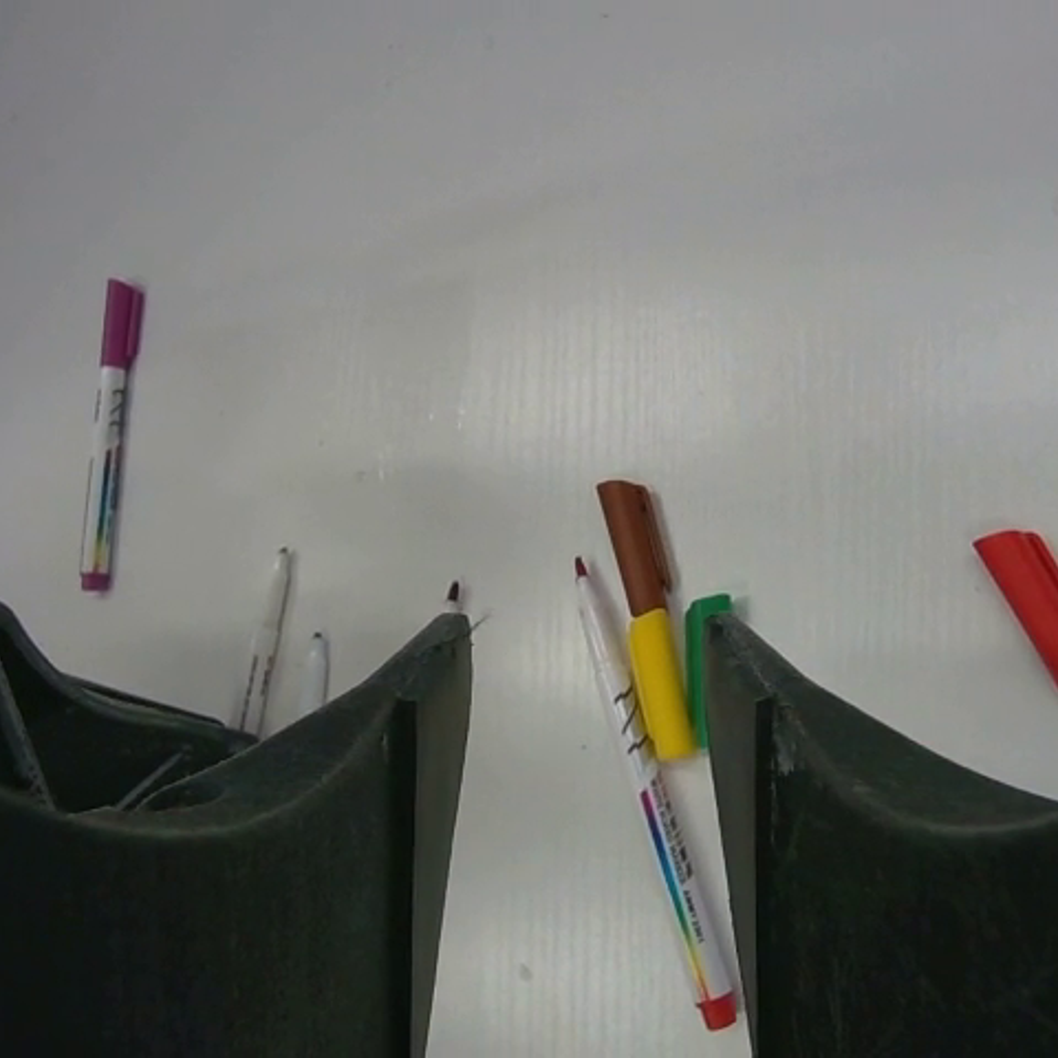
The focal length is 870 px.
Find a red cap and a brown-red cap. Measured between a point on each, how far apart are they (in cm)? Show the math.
Red cap: pixel (1045, 605), depth ≈ 20.3 cm
Brown-red cap: pixel (629, 512), depth ≈ 25.6 cm
Difference in the image plane ≈ 9.9 cm
Depth difference = 25.6 - 20.3 = 5.3 cm
Total distance = √(difference in the image plane² + depth difference²) = √(9.9² + 5.3²) = 11.2 cm
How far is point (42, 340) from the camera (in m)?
0.425
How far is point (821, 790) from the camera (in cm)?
7.5
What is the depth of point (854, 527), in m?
0.234
